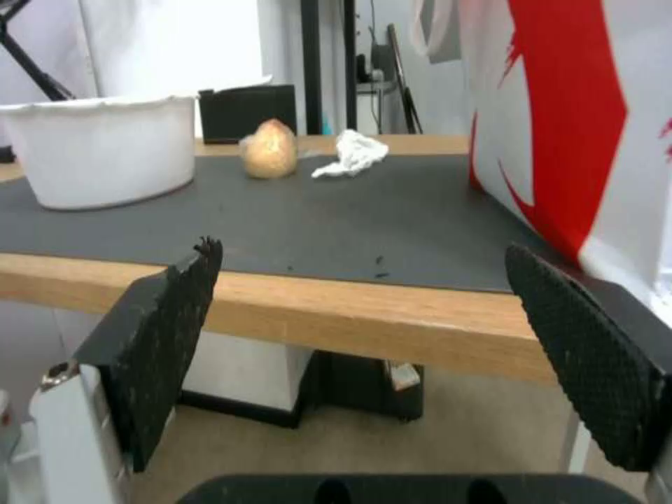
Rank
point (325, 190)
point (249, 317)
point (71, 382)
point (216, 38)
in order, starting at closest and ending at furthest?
point (71, 382) < point (249, 317) < point (325, 190) < point (216, 38)

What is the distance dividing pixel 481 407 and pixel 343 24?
1266 mm

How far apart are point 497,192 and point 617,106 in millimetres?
143

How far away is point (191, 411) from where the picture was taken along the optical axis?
122.5 cm

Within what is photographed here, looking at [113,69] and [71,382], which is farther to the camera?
[113,69]

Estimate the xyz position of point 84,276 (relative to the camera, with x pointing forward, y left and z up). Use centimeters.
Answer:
(28.7, 21.4, -1.7)

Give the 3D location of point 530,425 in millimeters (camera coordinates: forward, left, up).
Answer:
(1189, -682, -463)

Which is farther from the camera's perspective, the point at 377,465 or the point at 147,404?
the point at 377,465

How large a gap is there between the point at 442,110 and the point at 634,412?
3.100 meters

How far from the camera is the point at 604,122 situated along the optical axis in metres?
0.179

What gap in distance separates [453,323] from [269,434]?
3.599 feet

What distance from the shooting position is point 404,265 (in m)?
0.265

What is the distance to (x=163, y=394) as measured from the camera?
0.285ft

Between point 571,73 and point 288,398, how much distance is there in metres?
1.182

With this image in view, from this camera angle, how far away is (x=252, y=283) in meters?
0.252

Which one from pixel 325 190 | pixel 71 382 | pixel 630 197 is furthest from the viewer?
pixel 325 190

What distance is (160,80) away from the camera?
38.41 inches

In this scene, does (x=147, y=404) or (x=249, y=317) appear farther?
(x=249, y=317)

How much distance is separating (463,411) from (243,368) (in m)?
0.812

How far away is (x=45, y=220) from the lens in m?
0.381

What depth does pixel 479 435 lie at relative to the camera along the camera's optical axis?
1157mm

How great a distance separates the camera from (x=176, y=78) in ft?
3.158

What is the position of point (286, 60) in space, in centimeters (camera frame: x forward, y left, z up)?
(106.5, 15.7, 44.6)
